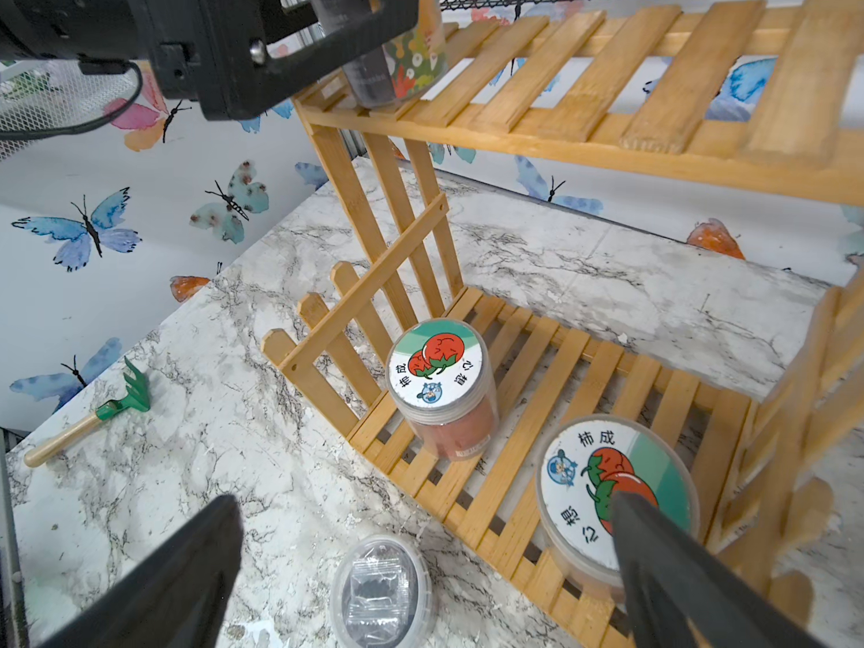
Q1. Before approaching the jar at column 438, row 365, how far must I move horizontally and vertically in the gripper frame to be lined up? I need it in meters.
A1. 0.015 m to the right, then 0.090 m down

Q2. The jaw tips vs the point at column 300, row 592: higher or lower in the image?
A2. higher

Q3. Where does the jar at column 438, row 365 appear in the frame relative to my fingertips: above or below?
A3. above

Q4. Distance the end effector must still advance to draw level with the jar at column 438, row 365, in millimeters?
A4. approximately 186 mm

